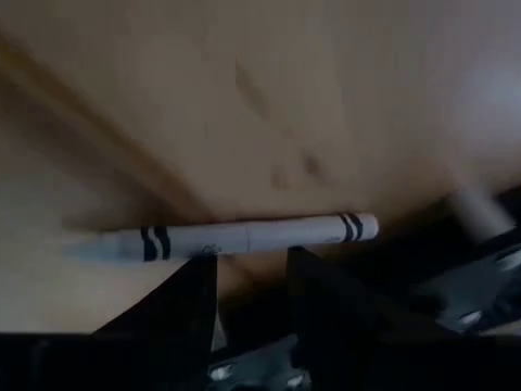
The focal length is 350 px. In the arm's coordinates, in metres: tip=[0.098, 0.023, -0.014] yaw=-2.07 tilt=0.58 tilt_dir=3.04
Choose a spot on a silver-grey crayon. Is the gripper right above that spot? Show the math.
Silver-grey crayon: at (240, 236)
Where the gripper would land: (254, 252)
Offset right in the picture ≈ -0.006 m
Offset up in the picture ≈ 0.015 m
Picture right, in the arm's axes = (cos(yaw), sin(yaw)) = (cos(-2.07), sin(-2.07)) = (-0.479, -0.878)
Picture up, in the arm's axes = (-sin(yaw), cos(yaw)) = (0.878, -0.479)
Move = offset right * picture right + offset up * picture up = -0.006 * (-0.479, -0.878) + 0.015 * (0.878, -0.479) = (0.016, -0.002) m
Target = tip + move = (0.098, 0.023) + (0.016, -0.002) = (0.114, 0.021) m
Length of the move = sqrt(0.016^2 + (-0.002)^2) = 0.016 m
Lined up (within 0.02 m)? 0.016 < 0.02, so yes
